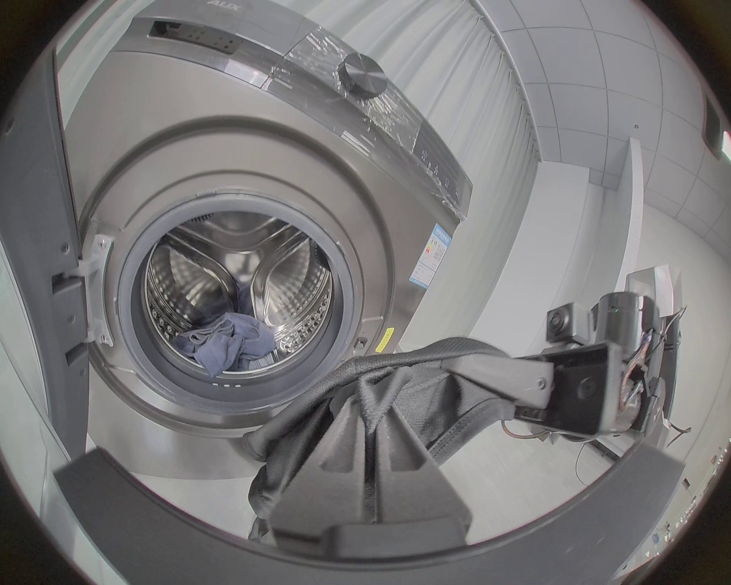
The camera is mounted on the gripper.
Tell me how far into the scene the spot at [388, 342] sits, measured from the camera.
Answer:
Roughly 37.7cm.
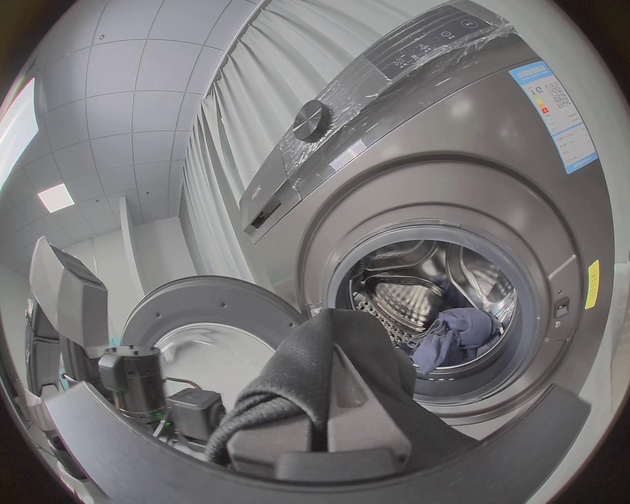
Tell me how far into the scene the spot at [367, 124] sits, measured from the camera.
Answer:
Roughly 15.8cm.
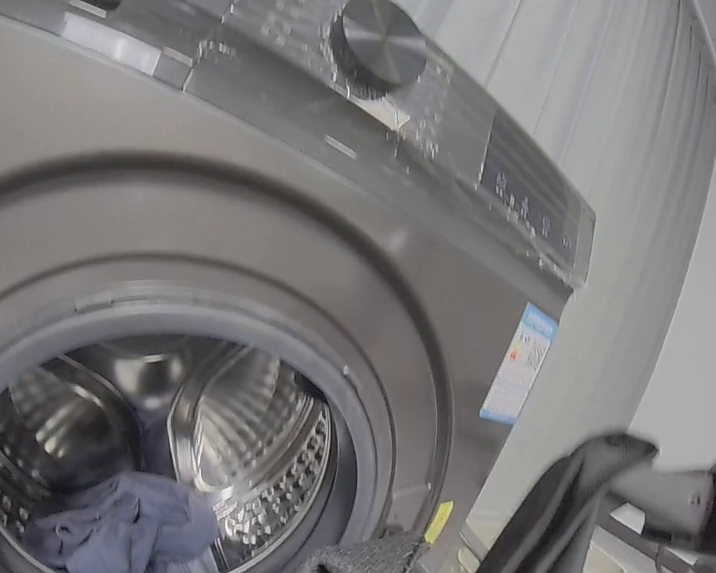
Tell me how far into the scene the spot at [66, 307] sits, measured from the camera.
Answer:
Roughly 17.8cm.
